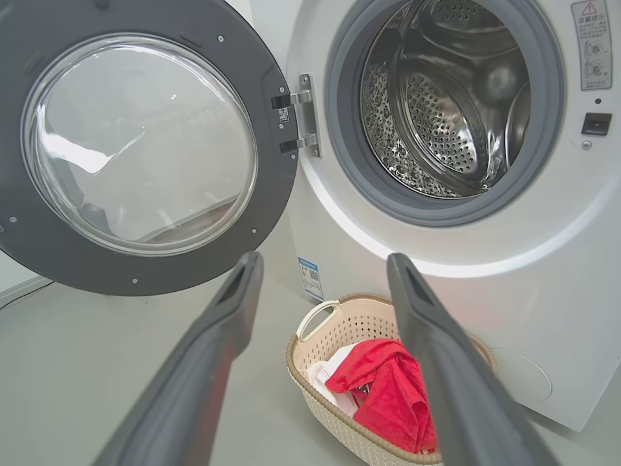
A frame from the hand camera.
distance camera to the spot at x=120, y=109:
396 millimeters
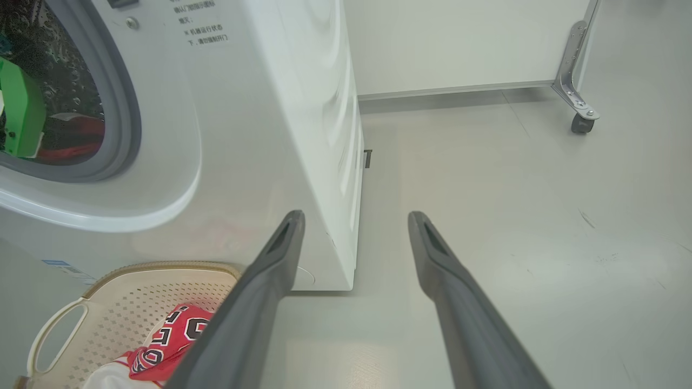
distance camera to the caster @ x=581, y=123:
667 millimeters
